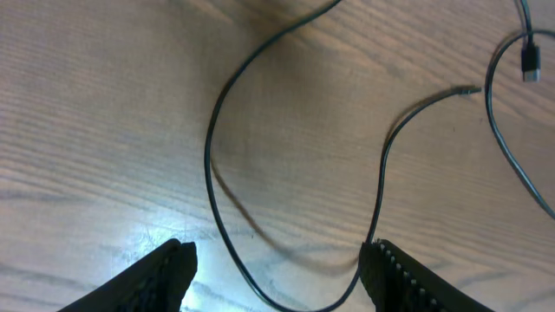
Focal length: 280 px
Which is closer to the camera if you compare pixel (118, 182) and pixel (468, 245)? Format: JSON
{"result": "pixel (118, 182)"}
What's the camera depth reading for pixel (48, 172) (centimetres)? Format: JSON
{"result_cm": 22.6}
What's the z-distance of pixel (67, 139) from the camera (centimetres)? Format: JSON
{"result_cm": 22.9}
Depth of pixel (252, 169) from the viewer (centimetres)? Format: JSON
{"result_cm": 26.1}
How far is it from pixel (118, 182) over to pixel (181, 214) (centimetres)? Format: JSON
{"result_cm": 5.9}
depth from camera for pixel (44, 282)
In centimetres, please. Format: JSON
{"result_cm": 22.5}
